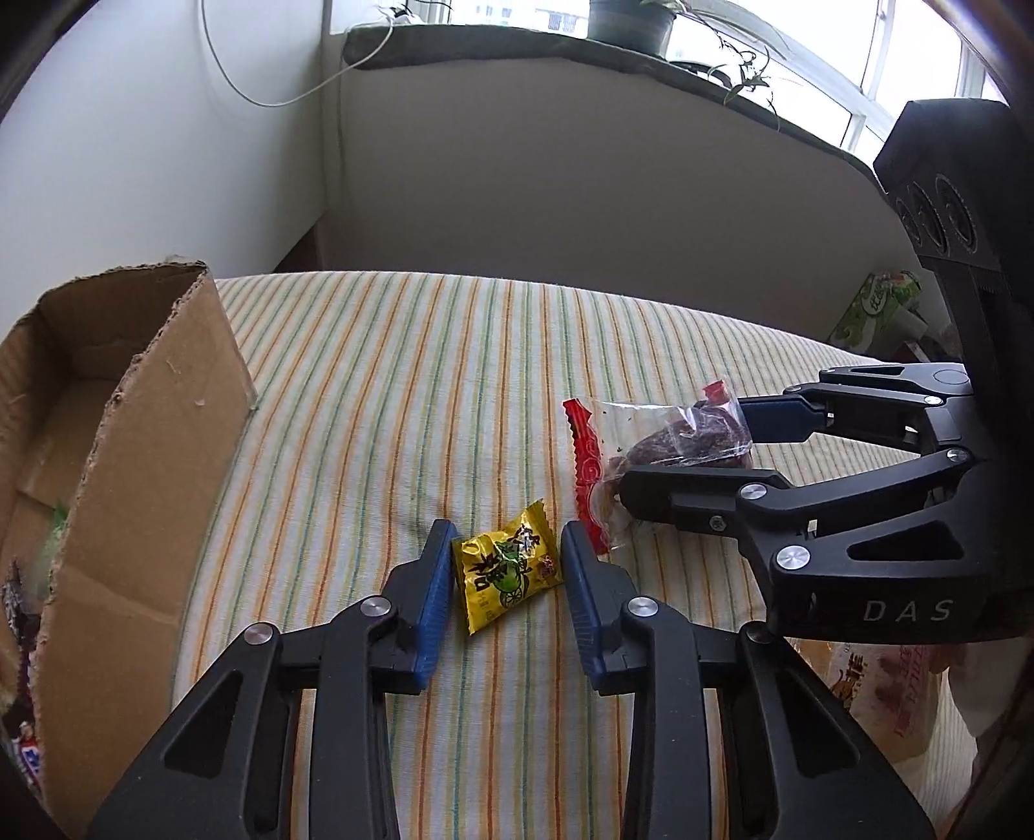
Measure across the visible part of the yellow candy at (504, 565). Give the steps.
Actual size ≈ 2.3 cm
Edge pixels: (488, 532), (522, 601)
Size in pixels = sqrt((522 - 488)^2 + (601 - 532)^2) = 77 px
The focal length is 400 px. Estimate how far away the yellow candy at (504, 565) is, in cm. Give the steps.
Depth = focal length * actual size / size in pixels = 400 * 2.3 / 77 = 11.9 cm
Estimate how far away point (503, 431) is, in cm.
14.9
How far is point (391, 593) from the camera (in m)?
0.084
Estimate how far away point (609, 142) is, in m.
0.448
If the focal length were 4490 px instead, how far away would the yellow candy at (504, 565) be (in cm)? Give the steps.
Depth = focal length * actual size / size in pixels = 4490 * 2.3 / 77 = 134.1 cm
